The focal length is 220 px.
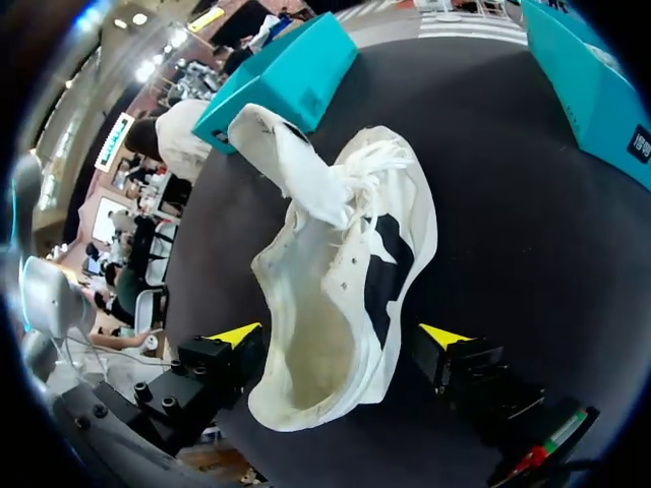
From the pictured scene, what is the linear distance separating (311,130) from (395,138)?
207 millimetres

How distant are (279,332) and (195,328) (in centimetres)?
39.9

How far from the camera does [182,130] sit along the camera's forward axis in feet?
2.22

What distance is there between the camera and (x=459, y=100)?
0.21 meters

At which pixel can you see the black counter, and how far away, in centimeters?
[509, 203], 15.9 centimeters

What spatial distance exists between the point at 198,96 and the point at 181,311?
4.11 meters

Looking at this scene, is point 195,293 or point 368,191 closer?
point 368,191

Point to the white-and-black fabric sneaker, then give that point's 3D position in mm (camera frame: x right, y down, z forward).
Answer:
[341,295], at (1, 23, 109)

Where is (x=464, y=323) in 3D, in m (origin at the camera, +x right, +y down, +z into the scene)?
(0.111, 0.066, 0.160)

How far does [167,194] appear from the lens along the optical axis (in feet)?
5.66

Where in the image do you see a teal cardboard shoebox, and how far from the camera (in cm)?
(280, 85), 24.0 cm

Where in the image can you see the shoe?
(336, 264)

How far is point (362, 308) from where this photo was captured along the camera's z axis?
0.12 meters

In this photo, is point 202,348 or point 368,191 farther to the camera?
point 368,191

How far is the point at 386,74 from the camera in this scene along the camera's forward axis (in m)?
0.29

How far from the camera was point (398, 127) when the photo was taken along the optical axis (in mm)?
246

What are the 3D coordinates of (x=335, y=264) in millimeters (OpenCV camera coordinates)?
(-3, 8, 114)

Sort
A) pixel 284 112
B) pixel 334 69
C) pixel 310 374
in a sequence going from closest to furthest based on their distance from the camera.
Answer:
pixel 310 374, pixel 284 112, pixel 334 69

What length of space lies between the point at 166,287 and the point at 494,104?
3.228 feet

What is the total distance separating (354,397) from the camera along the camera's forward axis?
4.96 inches

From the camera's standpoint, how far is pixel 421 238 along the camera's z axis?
0.558 feet
